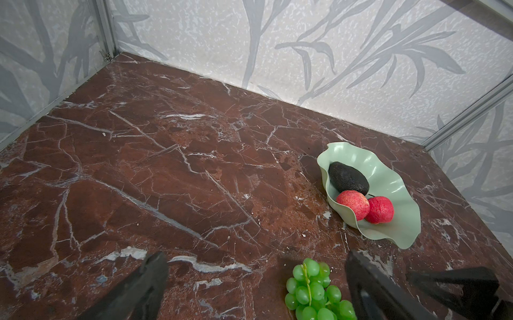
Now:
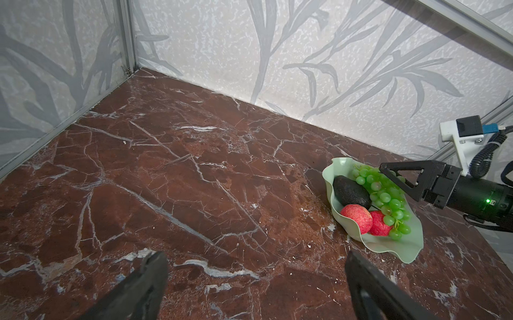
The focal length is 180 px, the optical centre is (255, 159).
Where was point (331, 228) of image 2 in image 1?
[327, 215]
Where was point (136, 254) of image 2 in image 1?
[119, 253]
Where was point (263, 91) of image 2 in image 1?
[255, 74]
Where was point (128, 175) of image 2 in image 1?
[109, 169]
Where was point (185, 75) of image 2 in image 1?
[170, 59]
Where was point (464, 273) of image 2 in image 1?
[460, 254]
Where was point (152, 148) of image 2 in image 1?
[135, 139]
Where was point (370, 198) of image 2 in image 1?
[368, 183]
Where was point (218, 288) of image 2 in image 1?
[208, 284]
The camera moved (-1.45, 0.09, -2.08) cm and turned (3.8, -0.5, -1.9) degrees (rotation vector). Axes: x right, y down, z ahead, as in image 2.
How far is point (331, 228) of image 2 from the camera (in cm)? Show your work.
In image 1: (327, 215)
Lens distortion: small
With the camera's turn undone = (327, 215) rotated by (-3.8, 0.5, 1.9) degrees = (328, 231)
Parallax in x = 328 - 331 = -3 px, too small to triangulate
Depth ~ 38.3 cm
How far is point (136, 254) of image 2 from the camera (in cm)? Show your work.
In image 1: (119, 253)
Lens distortion: small, but non-square pixels can throw off triangulation
Depth ~ 24.7 cm
